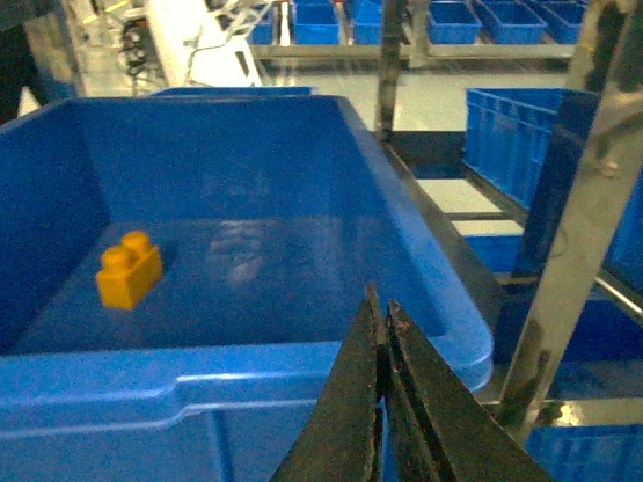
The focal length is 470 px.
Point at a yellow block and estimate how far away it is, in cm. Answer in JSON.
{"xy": [128, 269], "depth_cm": 45.9}
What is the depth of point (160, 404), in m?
0.153
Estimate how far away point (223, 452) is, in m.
0.179
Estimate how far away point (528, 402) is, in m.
0.377
